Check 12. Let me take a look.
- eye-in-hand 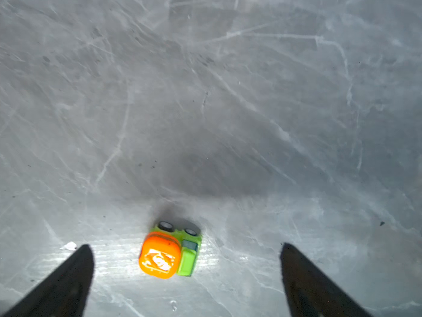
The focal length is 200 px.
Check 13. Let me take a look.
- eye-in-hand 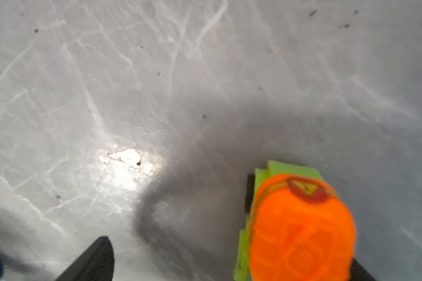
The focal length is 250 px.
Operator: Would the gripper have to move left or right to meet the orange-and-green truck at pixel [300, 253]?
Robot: Right.
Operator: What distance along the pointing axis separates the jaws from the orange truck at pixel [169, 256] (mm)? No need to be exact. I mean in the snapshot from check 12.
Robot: Approx. 34 mm.
